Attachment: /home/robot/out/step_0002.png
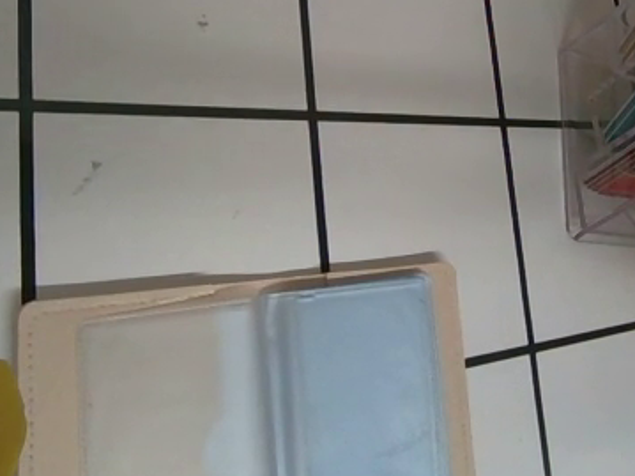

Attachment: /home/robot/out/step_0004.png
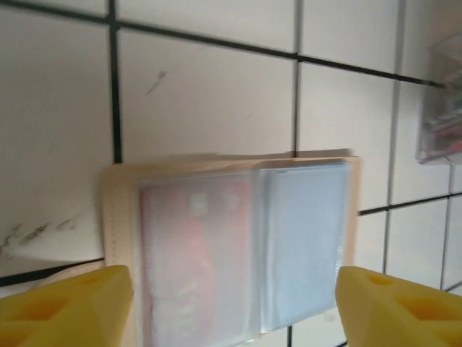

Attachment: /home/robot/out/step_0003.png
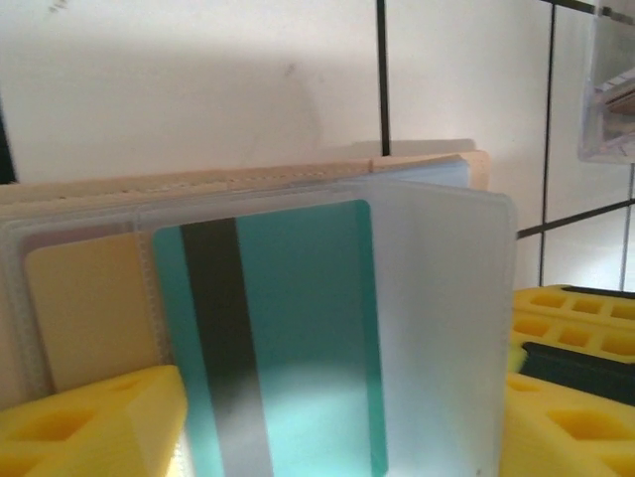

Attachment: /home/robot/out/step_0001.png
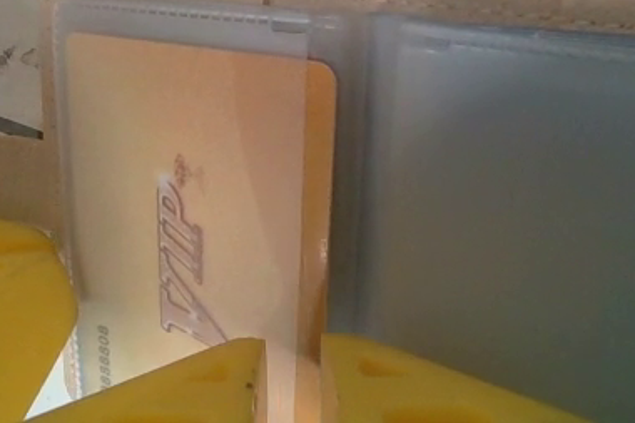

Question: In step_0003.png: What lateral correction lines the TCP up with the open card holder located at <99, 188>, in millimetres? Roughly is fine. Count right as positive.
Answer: -47

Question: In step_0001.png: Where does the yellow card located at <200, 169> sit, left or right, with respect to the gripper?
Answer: left

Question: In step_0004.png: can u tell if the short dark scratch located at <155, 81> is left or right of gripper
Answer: left

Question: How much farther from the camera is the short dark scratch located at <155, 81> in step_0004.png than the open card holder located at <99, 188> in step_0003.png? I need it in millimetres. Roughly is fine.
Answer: 42

